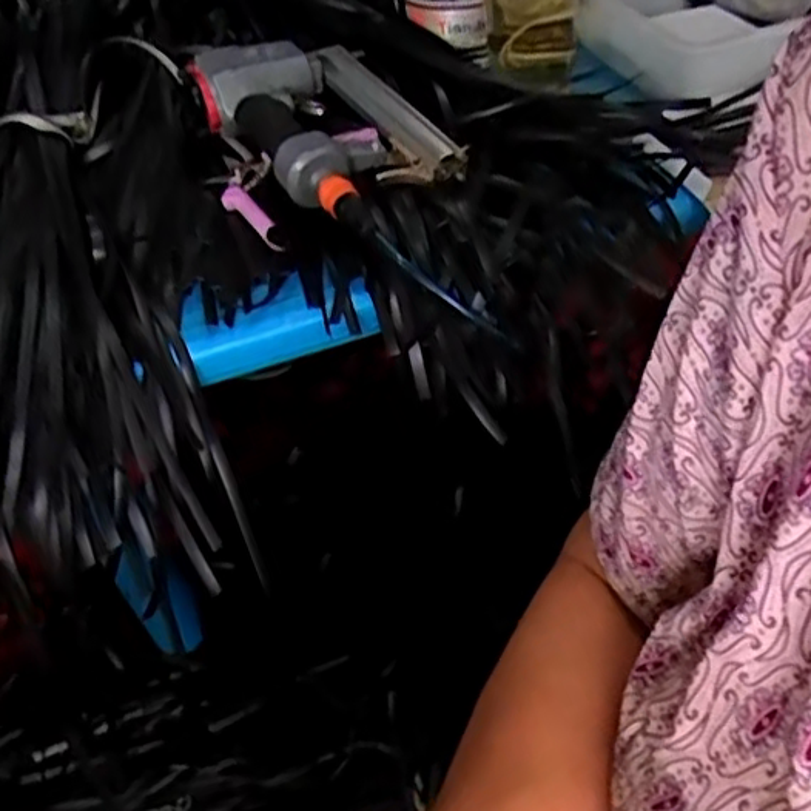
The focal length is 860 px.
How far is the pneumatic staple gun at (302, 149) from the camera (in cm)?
71.4
